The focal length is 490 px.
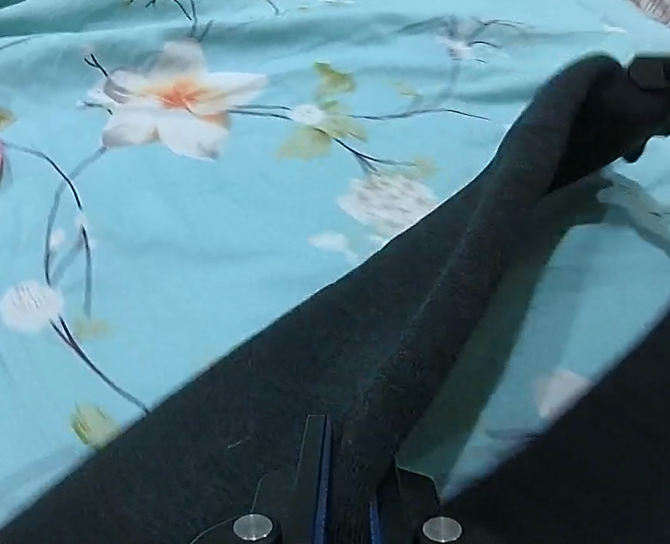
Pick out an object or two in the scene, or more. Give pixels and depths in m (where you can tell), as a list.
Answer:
- dark pants (438, 280)
- bed (198, 264): 0.229 m

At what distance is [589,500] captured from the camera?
0.167 m

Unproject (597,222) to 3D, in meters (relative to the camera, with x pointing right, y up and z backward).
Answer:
(0.150, 0.031, -0.255)

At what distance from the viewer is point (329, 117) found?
29.4 cm

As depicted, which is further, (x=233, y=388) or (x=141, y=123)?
(x=141, y=123)

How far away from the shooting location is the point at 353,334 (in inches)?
6.75

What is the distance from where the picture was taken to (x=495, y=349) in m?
0.210

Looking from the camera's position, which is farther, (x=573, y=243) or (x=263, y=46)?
(x=263, y=46)

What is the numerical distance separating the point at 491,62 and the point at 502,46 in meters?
0.031

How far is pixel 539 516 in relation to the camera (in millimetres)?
164

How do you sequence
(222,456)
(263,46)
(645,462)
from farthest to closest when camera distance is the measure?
(263,46) > (645,462) > (222,456)

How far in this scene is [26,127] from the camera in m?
0.267

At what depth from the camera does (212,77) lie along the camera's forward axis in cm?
30.8

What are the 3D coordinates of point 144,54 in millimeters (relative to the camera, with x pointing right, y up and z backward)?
(-131, 151, -300)

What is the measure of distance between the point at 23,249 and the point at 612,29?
570mm

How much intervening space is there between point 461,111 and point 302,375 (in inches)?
8.63

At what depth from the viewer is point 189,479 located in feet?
0.460

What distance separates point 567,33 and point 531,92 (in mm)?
120
